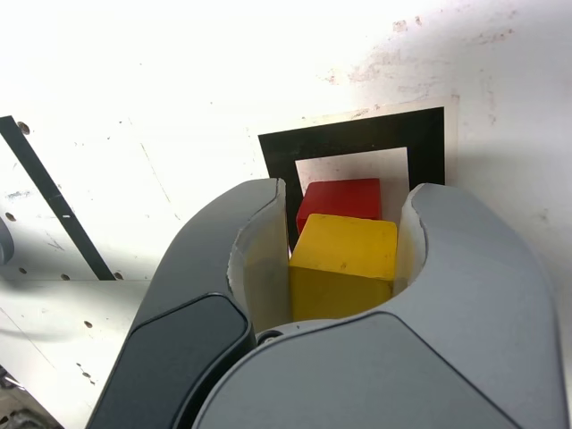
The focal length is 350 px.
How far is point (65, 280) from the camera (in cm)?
32.8
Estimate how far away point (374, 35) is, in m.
0.158
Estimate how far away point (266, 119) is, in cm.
19.2
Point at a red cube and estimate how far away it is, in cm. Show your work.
Position in the image: (340, 199)
Edge pixels: (299, 208), (380, 195)
Span in pixels = sqrt((380 - 299)**2 + (208 - 195)**2) = 82 px
Actual span ~ 4.2 cm
Depth = focal length * actual span / span in pixels = 350 * 4.2 / 82 = 17.9 cm
